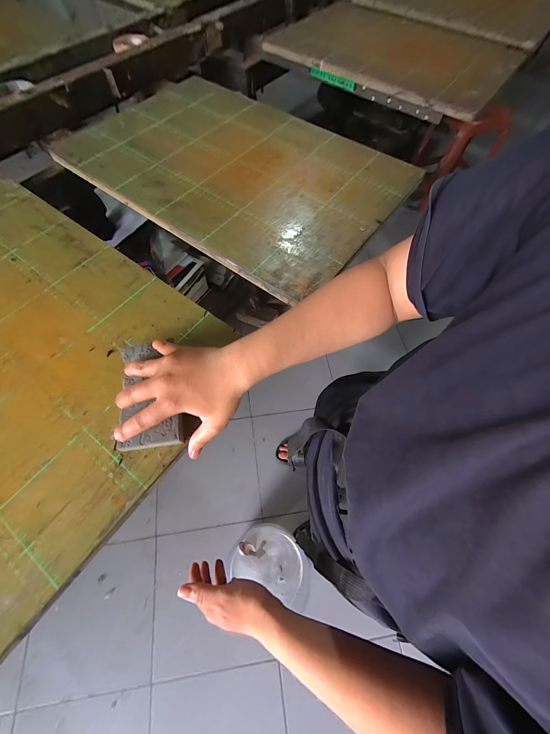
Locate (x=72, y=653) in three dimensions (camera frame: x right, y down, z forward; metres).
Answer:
(-0.634, 0.896, 0.890)

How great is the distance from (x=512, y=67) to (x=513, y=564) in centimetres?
110.1

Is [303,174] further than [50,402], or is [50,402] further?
[303,174]

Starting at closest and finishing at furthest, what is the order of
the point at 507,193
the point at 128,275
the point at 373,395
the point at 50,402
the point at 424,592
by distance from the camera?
the point at 507,193 < the point at 424,592 < the point at 373,395 < the point at 50,402 < the point at 128,275

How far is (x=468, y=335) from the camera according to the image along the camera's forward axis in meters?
0.180

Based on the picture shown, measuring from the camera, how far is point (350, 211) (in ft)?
1.564

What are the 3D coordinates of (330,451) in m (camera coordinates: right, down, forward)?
(0.063, 0.097, 0.327)

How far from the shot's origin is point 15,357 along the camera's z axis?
34.6 cm

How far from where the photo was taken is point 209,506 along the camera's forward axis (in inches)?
43.30

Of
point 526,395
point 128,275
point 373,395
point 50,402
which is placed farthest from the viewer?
point 128,275

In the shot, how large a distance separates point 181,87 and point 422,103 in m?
0.560

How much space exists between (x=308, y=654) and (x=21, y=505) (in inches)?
12.18

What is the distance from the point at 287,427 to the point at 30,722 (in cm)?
116.7

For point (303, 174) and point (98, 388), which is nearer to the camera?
point (98, 388)

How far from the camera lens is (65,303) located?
384 mm

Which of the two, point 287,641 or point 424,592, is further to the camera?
point 287,641

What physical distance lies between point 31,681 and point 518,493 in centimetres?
142.7

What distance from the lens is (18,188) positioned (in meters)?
0.480

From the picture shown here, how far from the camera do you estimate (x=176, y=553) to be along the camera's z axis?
3.424ft

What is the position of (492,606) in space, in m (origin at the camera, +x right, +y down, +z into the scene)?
(0.112, 0.124, 0.147)

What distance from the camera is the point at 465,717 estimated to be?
210 millimetres

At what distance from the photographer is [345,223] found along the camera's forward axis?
46.9cm

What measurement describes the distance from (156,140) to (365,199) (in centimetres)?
42.1
